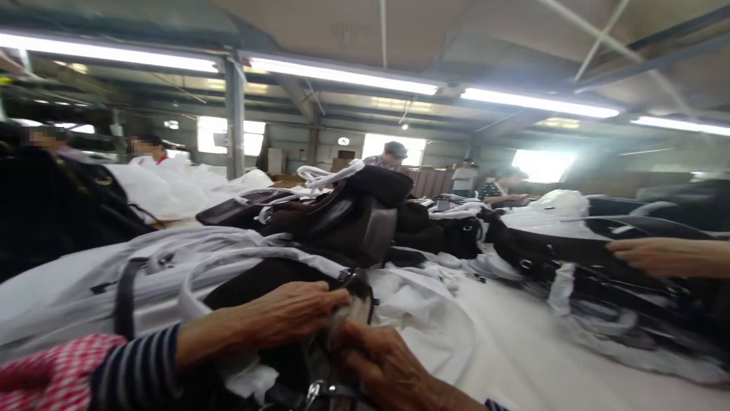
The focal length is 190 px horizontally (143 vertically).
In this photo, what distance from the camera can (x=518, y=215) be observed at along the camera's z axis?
94.0 centimetres

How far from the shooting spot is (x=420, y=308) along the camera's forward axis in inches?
14.14

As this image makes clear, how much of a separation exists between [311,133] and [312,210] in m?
6.46

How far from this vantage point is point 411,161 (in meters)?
6.65

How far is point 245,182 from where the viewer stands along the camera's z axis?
116.5 cm

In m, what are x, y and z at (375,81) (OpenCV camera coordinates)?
(0.073, -1.113, 1.256)

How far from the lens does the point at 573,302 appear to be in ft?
1.44

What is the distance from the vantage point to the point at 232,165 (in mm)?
1172

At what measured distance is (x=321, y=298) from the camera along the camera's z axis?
238 millimetres

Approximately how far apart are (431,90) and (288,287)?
1516mm

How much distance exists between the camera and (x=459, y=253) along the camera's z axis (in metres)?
0.69

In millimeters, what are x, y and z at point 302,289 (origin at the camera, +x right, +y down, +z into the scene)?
(-80, 143, 250)

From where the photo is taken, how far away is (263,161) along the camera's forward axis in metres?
6.44

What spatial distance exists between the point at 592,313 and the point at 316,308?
58.9 centimetres

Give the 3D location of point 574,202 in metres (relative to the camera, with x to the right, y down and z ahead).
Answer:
(0.953, -0.020, 0.862)

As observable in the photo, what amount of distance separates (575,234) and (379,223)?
0.76 m

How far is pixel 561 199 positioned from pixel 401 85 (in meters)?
1.25
